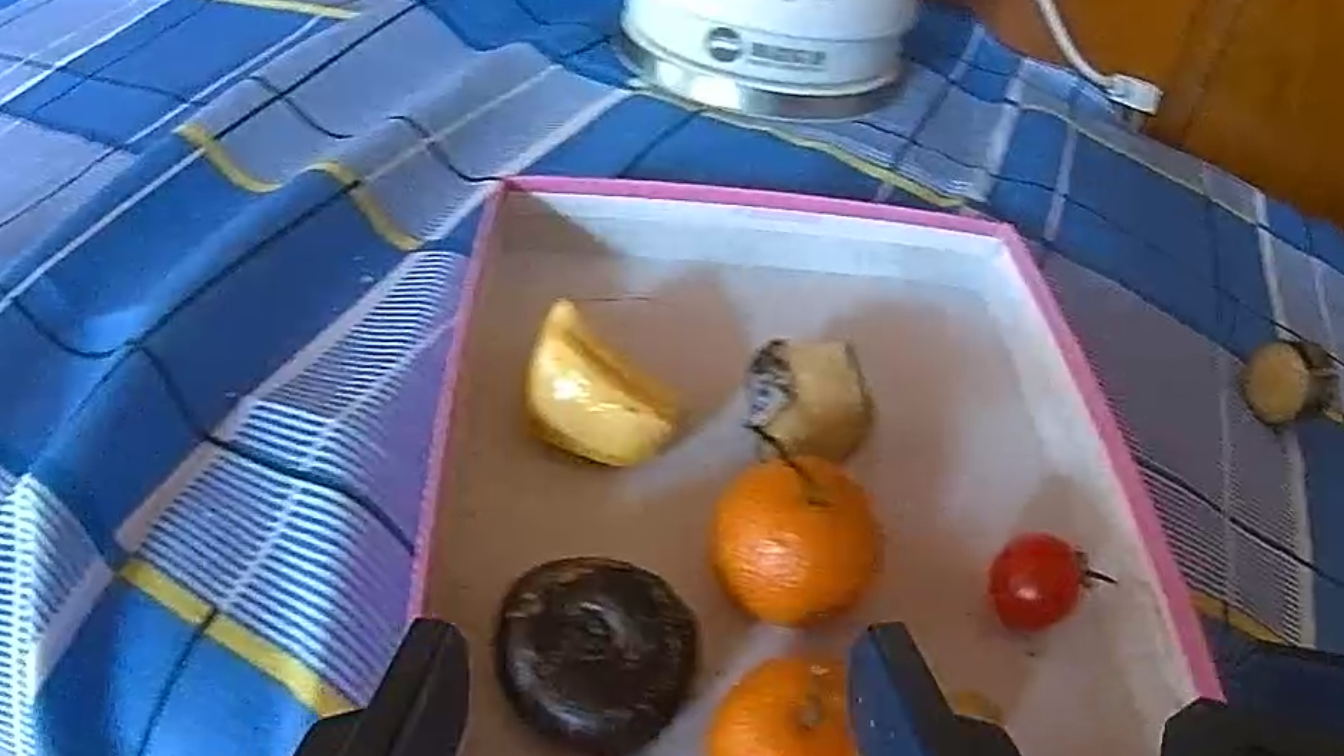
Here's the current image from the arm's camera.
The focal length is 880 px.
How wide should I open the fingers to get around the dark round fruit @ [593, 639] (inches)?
1.7 inches

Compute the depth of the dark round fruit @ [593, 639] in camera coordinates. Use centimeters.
18.1 centimeters

